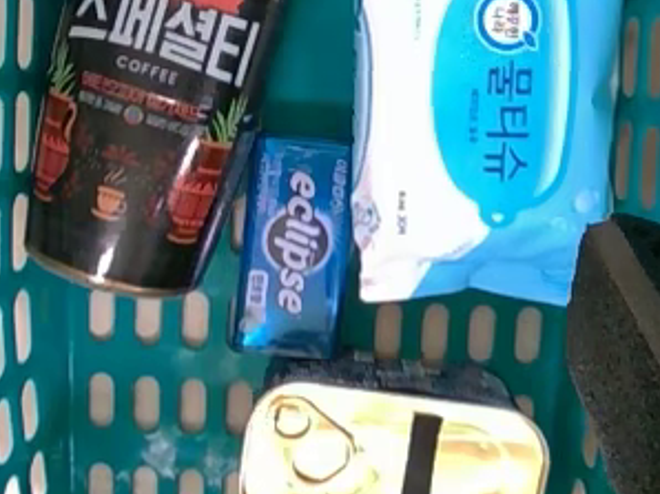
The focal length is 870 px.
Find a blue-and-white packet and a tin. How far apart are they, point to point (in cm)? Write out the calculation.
Blue-and-white packet: at (497, 89), depth ≈ 26.6 cm
Tin: at (364, 477), depth ≈ 28.5 cm
Offset across the image ≈ 13.3 cm
Depth offset = 28.5 − 26.6 = 1.9 cm
Total distance = √(offset across the image² + depth offset²) = √(13.3² + 1.9²) = 13.4 cm
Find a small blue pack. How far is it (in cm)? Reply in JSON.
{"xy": [291, 255], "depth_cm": 30.1}
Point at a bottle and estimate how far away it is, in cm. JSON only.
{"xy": [149, 98], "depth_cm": 25.1}
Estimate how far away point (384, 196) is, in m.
0.276
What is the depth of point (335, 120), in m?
0.313
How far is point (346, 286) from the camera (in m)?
0.322
